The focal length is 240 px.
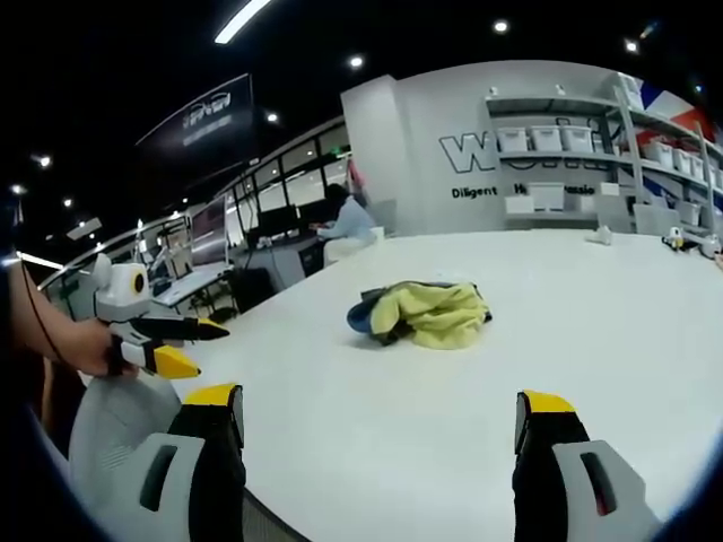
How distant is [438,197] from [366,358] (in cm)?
262.7

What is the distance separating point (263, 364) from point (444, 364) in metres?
0.296

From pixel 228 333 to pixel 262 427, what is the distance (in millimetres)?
133

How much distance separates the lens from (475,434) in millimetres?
184

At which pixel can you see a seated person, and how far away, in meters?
[345,220], 2.247 meters

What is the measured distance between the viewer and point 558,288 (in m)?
0.399

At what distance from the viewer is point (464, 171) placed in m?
2.359

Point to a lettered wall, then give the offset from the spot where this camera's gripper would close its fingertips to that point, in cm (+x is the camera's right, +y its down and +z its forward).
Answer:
[465,154], offset (101.6, -150.9, 214.9)

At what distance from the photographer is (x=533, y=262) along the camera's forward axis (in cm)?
56.5

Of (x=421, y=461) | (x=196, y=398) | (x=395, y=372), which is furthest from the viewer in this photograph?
(x=395, y=372)

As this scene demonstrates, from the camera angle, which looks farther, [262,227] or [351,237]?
[262,227]

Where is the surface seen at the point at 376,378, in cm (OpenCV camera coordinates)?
(0.3, 12.6, 29.8)

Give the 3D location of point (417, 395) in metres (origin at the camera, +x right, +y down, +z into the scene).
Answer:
(0.050, 0.132, 0.255)

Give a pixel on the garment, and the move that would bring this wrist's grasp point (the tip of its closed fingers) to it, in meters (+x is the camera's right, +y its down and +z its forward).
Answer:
[424, 313], offset (0.064, -0.009, 0.229)

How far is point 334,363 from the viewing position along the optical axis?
34.7 centimetres

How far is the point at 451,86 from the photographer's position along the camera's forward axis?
6.460ft

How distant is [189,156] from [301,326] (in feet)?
2.300

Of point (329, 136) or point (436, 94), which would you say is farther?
point (329, 136)

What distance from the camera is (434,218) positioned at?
2705 mm

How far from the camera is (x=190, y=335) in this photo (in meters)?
0.238
